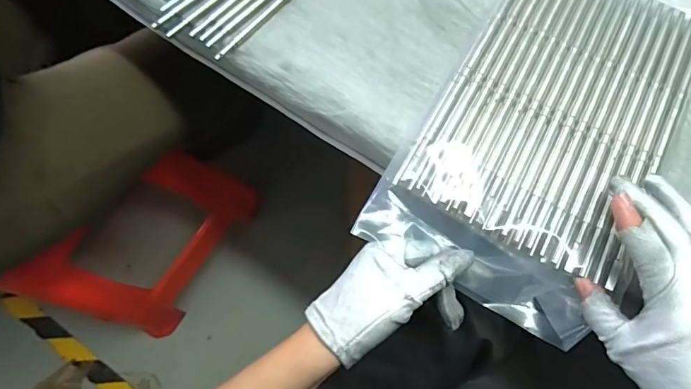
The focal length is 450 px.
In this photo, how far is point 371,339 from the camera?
310mm

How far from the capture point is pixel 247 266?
1215 millimetres

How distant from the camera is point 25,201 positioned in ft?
1.820

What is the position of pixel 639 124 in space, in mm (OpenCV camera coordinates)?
(233, -55, 321)

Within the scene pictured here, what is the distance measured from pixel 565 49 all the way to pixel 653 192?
0.476ft

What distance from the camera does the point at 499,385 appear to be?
416mm

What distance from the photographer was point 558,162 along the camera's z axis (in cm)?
31.7

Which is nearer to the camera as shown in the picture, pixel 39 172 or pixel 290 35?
pixel 290 35

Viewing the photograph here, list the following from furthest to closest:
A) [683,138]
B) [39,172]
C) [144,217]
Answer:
1. [144,217]
2. [39,172]
3. [683,138]

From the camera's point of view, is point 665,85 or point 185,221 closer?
point 665,85

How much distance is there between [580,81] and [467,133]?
10.7 centimetres

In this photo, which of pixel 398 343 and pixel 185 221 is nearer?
pixel 398 343

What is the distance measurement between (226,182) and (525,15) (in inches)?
31.65

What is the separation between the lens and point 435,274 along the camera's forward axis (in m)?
0.307

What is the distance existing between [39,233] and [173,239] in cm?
59.1

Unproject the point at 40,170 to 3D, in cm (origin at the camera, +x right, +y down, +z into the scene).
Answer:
(-33.7, -3.0, 55.5)

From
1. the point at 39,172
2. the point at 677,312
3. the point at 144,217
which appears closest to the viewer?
the point at 677,312

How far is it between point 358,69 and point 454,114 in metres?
0.091

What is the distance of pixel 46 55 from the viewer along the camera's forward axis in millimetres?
719

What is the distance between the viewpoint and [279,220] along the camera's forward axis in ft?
3.992

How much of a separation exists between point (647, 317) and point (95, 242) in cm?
104.9

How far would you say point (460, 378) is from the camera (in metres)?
0.402

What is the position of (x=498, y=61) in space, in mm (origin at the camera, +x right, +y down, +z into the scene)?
(128, -110, 349)
